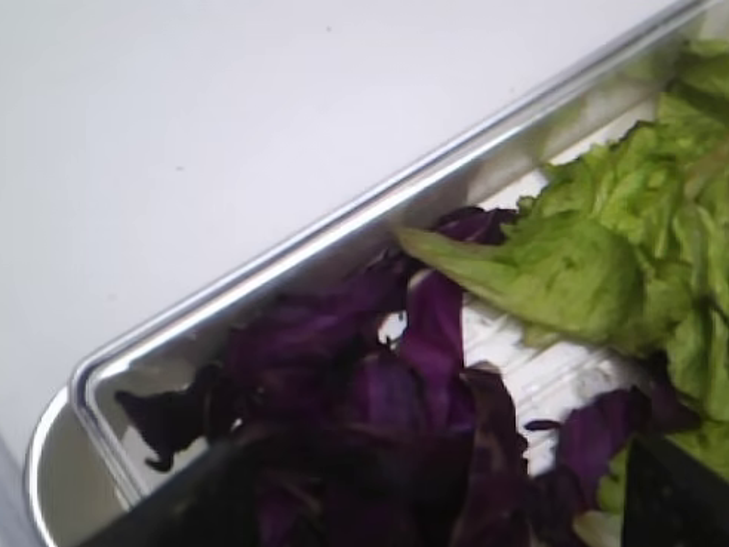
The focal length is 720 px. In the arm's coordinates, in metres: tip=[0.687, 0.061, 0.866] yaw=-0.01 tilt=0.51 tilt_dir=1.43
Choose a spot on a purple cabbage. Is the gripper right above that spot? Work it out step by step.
Purple cabbage: pixel (406, 489)
Spot straight below the gripper: (426, 471)
Gap right in the image ≈ -0.004 m
Gap up in the image ≈ -0.004 m
Image right, in the arm's axes = (cos(yaw), sin(yaw)) = (cos(-0.01), sin(-0.01)) = (1.000, -0.010)
Image up, in the arm's axes = (-sin(yaw), cos(yaw)) = (0.010, 1.000)
Move = gap right × image right + gap up × image up = -0.004 × (1.000, -0.010) + (-0.004) × (0.010, 1.000) = (-0.004, -0.004) m
Target = tip + move = (0.687, 0.061) + (-0.004, -0.004) = (0.683, 0.057) m
Distance to move = √((-0.004)² + (-0.004)²) = 0.006 m
Lined up (within 0.02 m)? 0.006 < 0.02, so yes
